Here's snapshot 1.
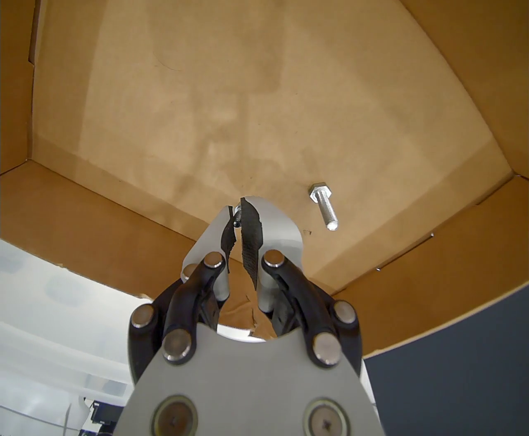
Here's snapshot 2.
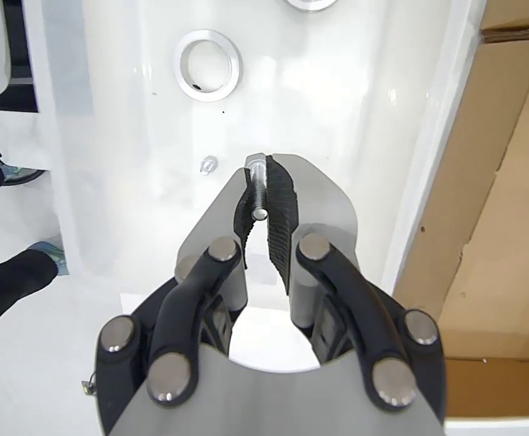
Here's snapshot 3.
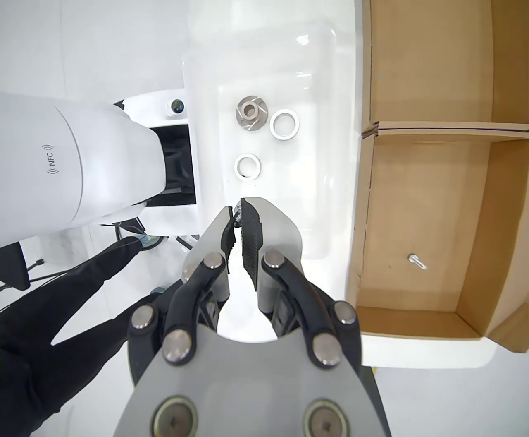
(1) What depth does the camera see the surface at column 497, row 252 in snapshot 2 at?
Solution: Around 263 mm.
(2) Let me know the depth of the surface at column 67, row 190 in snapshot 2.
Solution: I'd say 169 mm.
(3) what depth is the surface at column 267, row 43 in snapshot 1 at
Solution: Depth: 96 mm.
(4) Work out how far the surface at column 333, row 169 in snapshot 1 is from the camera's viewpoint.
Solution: Close to 133 mm.
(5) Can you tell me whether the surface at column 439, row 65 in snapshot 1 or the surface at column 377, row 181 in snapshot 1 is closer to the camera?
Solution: The surface at column 439, row 65 in snapshot 1 is in front.
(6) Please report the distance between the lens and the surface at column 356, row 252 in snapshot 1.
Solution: Maybe 178 mm.
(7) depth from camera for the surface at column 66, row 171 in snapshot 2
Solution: Depth: 163 mm.
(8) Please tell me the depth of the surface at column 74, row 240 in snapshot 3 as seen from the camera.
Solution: 1628 mm or so.
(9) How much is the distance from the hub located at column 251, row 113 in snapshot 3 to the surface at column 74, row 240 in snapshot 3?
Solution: About 1999 mm, straight-line.
